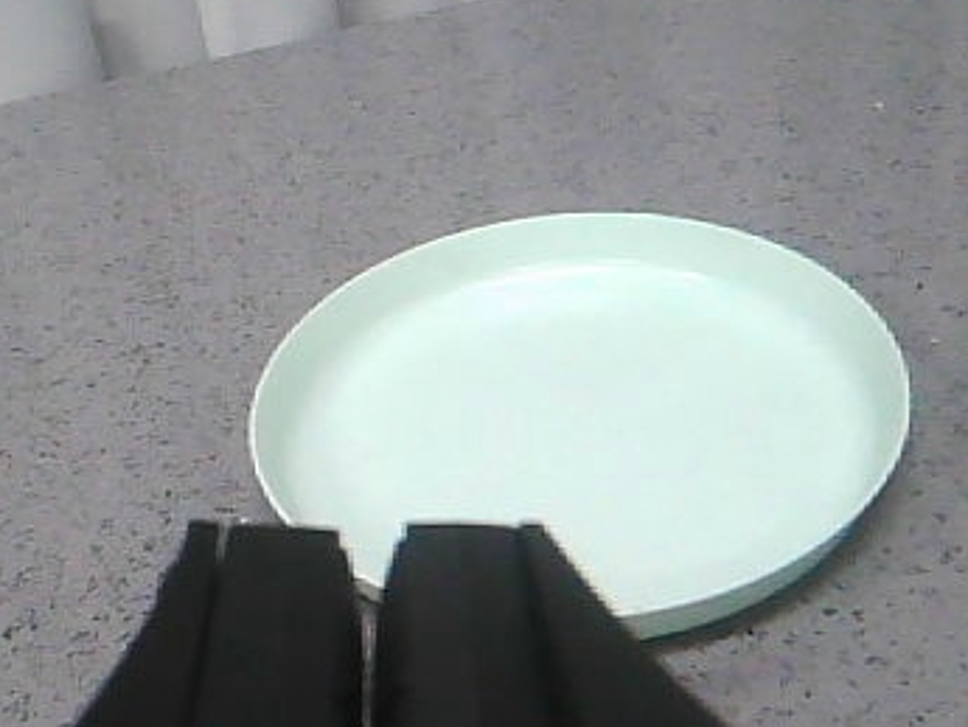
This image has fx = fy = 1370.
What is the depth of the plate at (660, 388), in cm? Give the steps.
Real span ≈ 18.1 cm
Edges: (266, 366), (893, 463)
Span in pixels = √((893 - 266)² + (463 - 366)²) = 634 px
Distance from the camera = focal length × real span / span in pixels = 1370 × 18.1 / 634 = 39.1 cm
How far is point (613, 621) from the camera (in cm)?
9.7
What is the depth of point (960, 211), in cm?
46.9
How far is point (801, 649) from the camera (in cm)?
32.6
